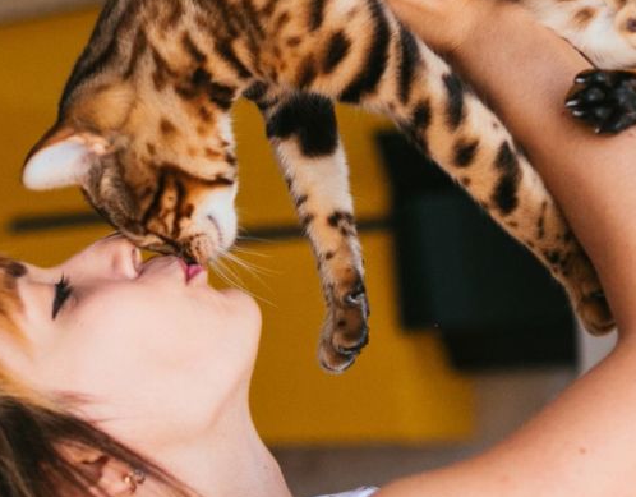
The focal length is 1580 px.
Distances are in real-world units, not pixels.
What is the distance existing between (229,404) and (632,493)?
1.10ft

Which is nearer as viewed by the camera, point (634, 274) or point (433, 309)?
point (634, 274)

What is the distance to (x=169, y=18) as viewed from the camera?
1.22 m

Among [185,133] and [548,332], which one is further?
[548,332]

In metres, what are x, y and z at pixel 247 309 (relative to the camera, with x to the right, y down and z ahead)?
(-0.05, 0.04, 1.02)

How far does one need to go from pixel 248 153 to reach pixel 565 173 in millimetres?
2162

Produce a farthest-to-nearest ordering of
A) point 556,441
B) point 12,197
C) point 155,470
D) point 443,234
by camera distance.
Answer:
point 12,197 → point 443,234 → point 155,470 → point 556,441

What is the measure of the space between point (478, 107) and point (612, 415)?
0.38 meters

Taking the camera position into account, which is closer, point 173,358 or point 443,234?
point 173,358

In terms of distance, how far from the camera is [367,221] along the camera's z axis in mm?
3026

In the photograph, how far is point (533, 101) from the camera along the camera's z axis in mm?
907

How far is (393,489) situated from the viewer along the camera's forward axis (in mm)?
800

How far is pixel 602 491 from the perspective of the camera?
2.54 ft

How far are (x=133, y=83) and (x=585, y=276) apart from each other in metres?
0.42

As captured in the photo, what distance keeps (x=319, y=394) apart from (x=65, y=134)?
1850 millimetres

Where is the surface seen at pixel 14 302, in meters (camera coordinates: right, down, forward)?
(-0.20, 0.03, 1.04)

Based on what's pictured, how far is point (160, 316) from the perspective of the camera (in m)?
1.00

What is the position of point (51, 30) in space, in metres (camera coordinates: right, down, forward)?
(-0.61, -0.50, 3.61)

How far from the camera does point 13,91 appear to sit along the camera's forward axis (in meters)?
3.65

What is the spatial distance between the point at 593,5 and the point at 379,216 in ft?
6.05

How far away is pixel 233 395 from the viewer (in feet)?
3.37

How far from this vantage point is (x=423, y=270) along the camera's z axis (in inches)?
113

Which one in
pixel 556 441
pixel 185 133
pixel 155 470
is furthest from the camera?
pixel 185 133
